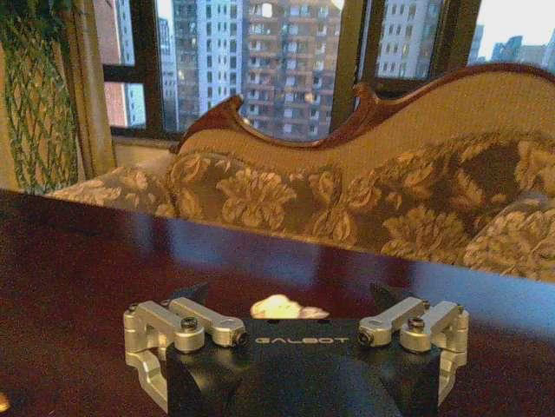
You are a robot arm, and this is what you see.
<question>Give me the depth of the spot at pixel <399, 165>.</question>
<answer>112.7 cm</answer>
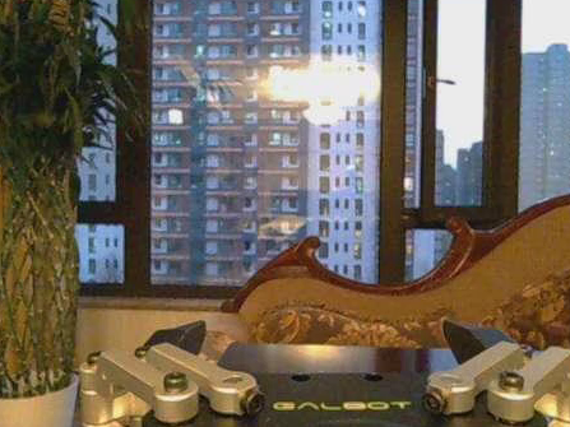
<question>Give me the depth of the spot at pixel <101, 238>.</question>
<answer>245.0 cm</answer>
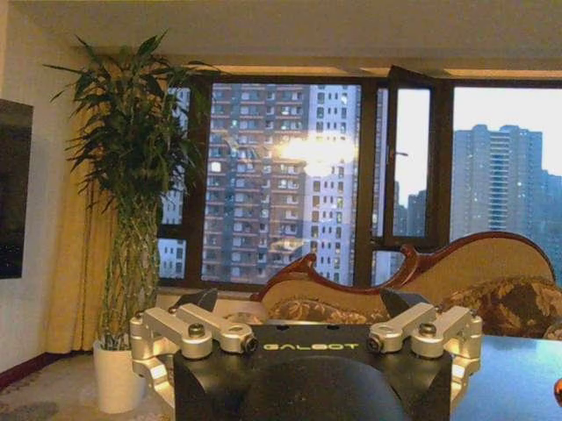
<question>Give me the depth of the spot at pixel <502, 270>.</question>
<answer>175.7 cm</answer>
